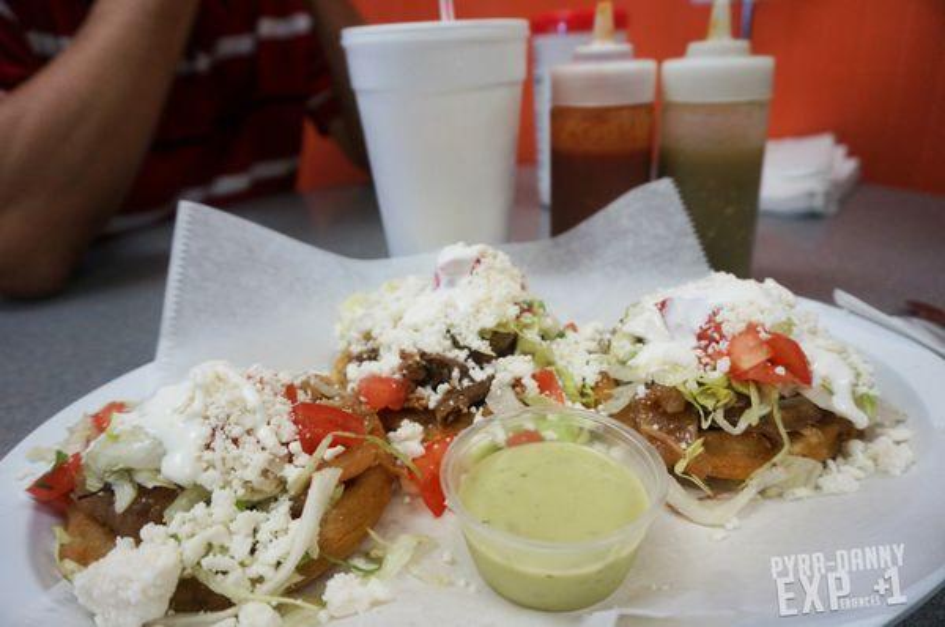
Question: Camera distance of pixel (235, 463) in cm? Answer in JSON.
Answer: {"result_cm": 32}

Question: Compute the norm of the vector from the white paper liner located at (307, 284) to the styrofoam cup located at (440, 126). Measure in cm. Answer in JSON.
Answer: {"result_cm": 10}

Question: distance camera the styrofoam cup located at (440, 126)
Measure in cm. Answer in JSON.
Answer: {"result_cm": 46}

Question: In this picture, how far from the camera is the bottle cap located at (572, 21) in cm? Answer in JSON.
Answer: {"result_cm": 62}

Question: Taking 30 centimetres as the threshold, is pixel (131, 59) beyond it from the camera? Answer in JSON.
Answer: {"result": true}

